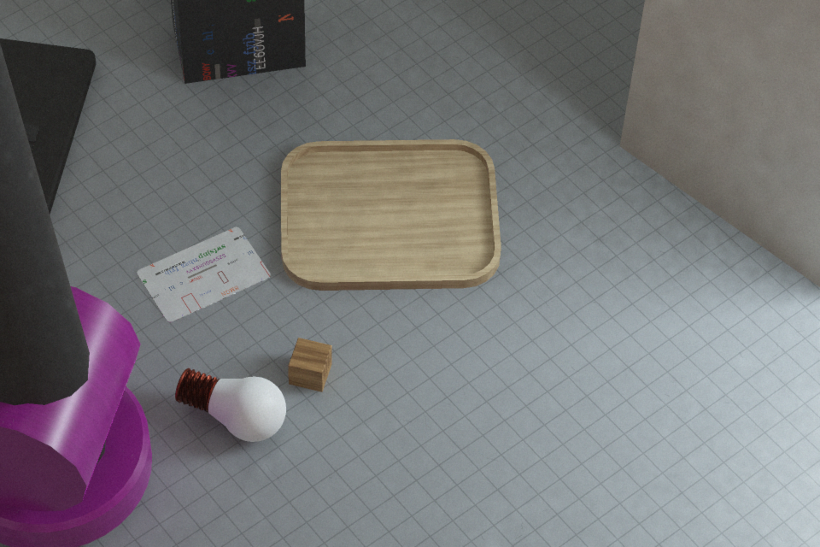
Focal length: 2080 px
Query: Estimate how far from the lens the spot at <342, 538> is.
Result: 1.42 m
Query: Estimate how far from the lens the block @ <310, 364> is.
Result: 1.48 m
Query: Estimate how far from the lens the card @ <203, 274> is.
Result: 1.55 m
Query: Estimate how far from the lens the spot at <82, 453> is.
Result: 1.33 m
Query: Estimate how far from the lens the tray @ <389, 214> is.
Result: 1.58 m
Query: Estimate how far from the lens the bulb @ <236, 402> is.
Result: 1.44 m
